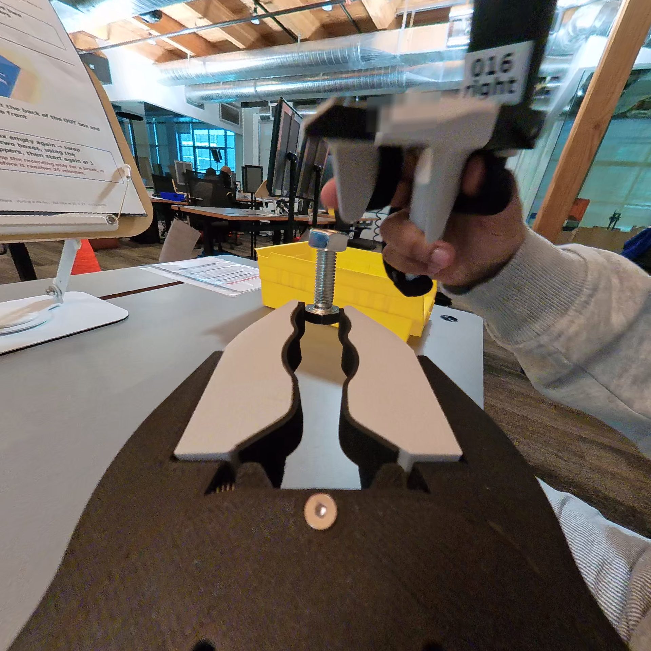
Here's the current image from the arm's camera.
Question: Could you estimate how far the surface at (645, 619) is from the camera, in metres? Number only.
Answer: 0.177

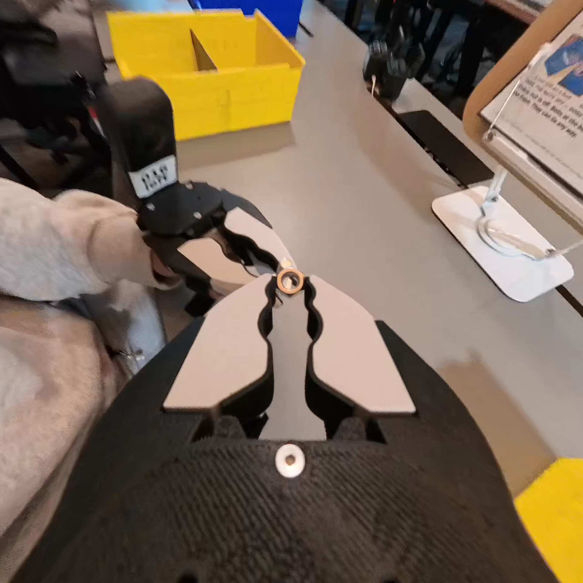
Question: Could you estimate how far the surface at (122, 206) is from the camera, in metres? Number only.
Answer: 0.289

